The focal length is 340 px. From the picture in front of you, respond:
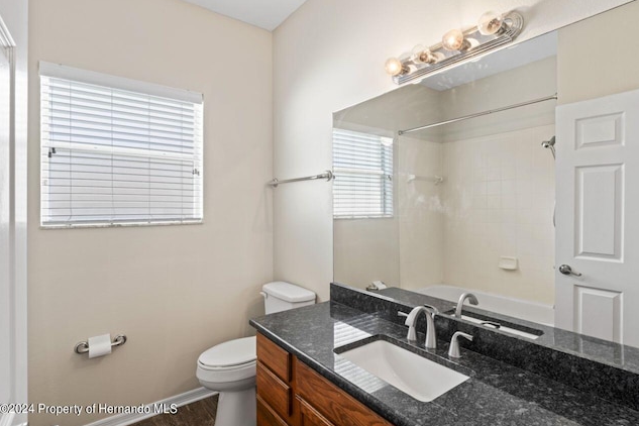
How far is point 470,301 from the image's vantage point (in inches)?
52.4

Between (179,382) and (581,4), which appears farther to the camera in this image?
(179,382)

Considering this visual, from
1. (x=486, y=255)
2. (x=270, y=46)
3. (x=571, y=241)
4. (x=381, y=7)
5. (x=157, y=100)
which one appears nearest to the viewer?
(x=571, y=241)

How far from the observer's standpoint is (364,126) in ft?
6.09

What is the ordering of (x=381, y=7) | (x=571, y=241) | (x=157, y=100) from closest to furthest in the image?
(x=571, y=241)
(x=381, y=7)
(x=157, y=100)

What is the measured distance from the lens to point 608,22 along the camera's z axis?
995 mm

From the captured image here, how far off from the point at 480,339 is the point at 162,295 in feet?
6.15

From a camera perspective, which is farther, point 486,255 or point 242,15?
point 242,15

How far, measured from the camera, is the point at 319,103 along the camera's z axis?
216 cm

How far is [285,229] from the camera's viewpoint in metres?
2.51

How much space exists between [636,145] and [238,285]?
89.1 inches

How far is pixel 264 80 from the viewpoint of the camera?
8.58 feet

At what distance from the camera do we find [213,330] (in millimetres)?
2387

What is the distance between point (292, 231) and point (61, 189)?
1.38m

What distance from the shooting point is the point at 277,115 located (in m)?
2.60

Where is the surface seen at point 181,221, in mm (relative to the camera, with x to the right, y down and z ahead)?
(-924, 57, 2254)

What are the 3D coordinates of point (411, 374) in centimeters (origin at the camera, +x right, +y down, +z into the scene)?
(34, 60, 126)

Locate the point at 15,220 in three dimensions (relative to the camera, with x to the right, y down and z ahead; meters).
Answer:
(-0.65, 0.02, 0.72)

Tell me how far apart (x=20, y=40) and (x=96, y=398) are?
6.60 ft

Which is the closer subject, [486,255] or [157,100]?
[486,255]

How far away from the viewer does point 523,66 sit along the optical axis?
3.91 feet

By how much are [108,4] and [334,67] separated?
1387 mm

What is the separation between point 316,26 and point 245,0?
52cm
